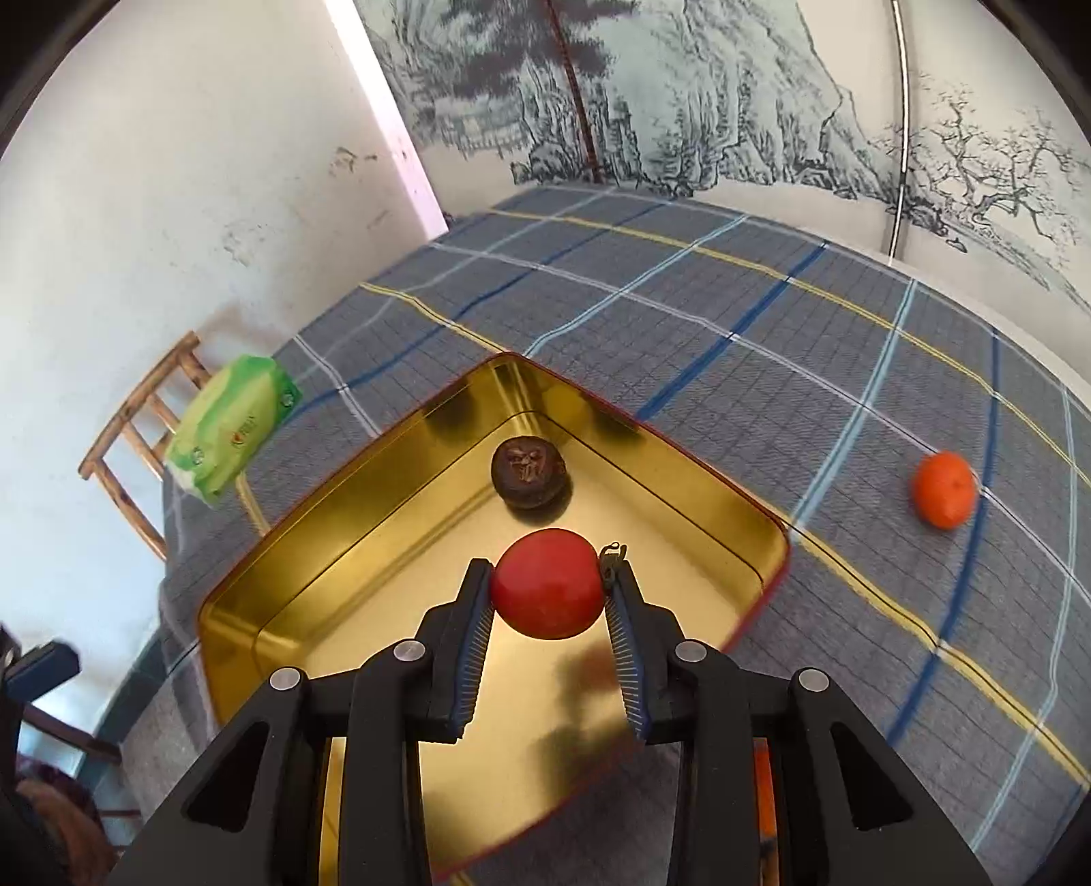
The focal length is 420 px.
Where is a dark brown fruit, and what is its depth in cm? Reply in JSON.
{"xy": [528, 465], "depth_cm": 20.1}
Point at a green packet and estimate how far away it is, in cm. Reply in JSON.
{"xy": [251, 395], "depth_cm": 28.7}
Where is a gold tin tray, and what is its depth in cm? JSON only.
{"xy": [384, 540], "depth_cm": 22.3}
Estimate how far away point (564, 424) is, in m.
0.23
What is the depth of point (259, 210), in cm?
65.4
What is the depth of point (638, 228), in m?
0.40
